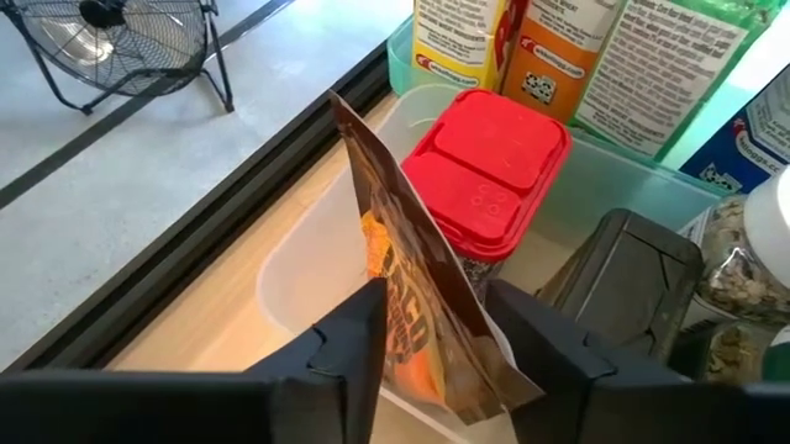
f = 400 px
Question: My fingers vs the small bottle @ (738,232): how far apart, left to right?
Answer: Probably 8.7 centimeters right.

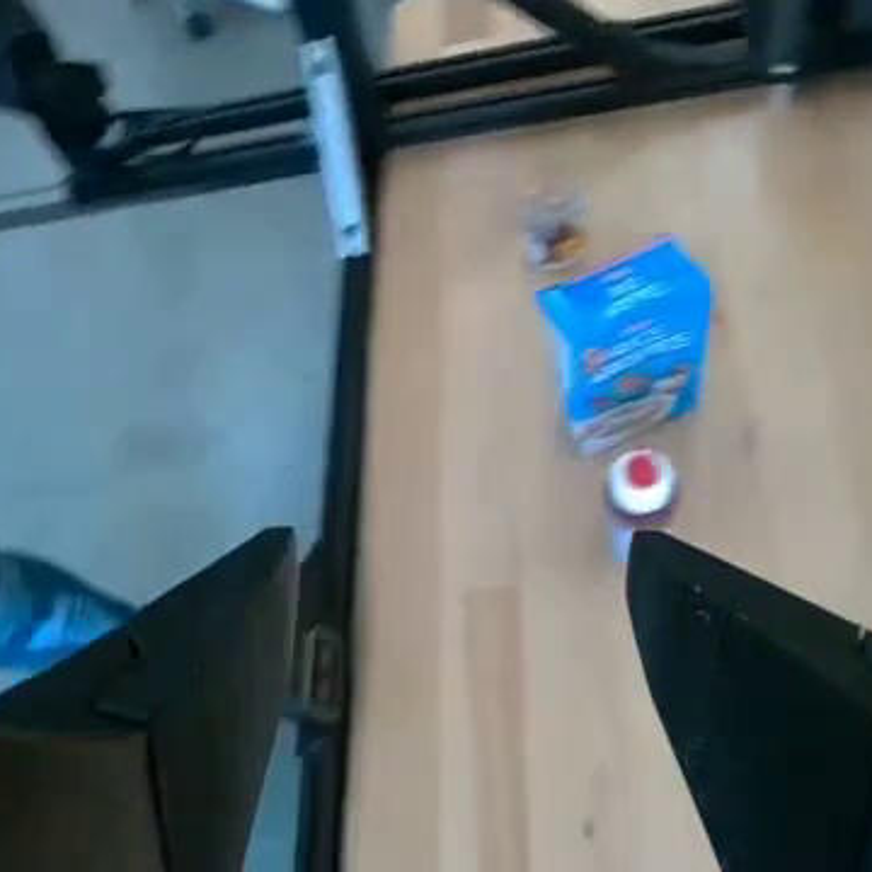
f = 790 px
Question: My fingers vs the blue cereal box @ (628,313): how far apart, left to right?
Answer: Probably 10.0 centimeters right.

